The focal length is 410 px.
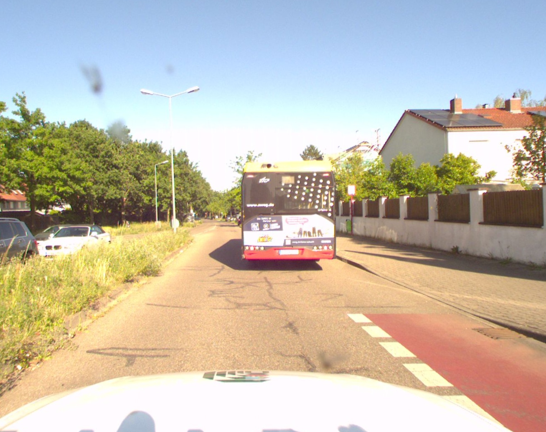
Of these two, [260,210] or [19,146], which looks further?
[19,146]

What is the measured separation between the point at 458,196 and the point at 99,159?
43.4 m

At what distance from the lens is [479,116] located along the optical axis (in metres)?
26.6

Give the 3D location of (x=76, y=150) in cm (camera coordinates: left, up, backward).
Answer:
(2243, 734, -4366)

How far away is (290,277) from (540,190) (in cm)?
631

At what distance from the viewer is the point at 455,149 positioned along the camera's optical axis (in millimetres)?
24284

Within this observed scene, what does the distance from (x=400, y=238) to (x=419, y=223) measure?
6.84ft

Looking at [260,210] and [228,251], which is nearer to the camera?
[260,210]

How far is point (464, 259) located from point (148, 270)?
29.5ft

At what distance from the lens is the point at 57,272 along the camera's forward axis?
713 cm

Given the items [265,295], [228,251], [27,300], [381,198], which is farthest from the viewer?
[381,198]

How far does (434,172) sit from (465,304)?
15.7 m

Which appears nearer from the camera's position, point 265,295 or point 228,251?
point 265,295

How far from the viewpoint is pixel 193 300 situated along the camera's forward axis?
24.3ft

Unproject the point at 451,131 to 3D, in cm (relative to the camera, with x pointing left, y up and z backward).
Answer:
(-991, 471, -2427)

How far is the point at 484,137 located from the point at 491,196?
1393 centimetres

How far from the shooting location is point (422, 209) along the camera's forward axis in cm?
1665

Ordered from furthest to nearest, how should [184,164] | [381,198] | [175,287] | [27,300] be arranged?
[184,164], [381,198], [175,287], [27,300]

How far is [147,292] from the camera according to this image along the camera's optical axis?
805 centimetres

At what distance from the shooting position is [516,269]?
1025cm

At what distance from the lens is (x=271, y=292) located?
833 cm

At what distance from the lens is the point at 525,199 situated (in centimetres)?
1098

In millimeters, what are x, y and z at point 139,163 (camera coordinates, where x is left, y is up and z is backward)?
(19973, 7698, -58098)
